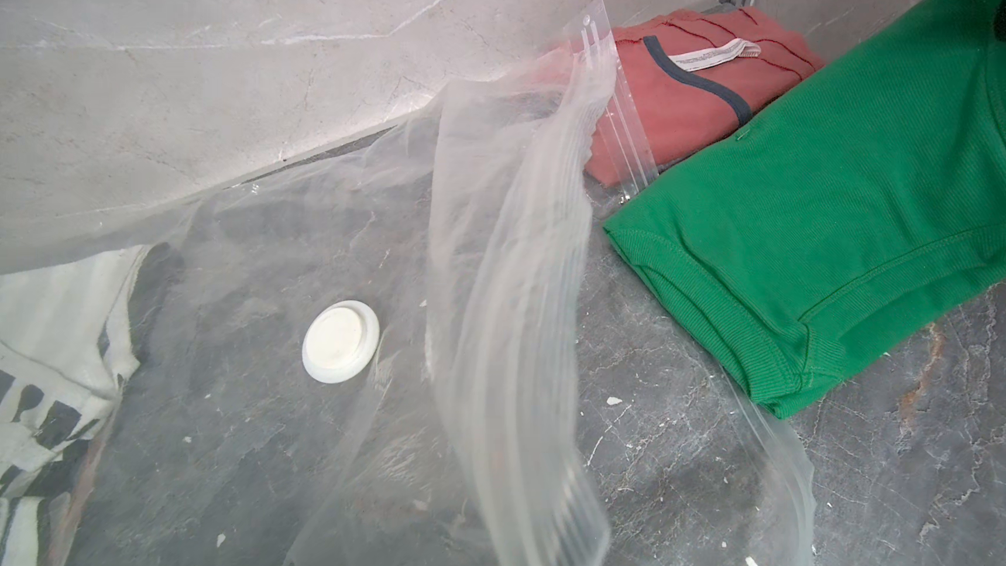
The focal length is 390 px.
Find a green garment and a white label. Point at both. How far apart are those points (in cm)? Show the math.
Green garment: pixel (916, 173), depth ≈ 22.2 cm
White label: pixel (693, 61), depth ≈ 39.8 cm
Offset in the image plane ≈ 18.1 cm
Depth offset = 39.8 - 22.2 = 17.6 cm
Straight-line distance = √(offset in the image plane² + depth offset²) = √(18.1² + 17.6²) = 25.2 cm
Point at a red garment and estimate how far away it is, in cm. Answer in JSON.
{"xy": [689, 117], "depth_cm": 35.3}
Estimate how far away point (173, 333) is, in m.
0.286
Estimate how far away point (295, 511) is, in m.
0.223
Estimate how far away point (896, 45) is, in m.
0.234
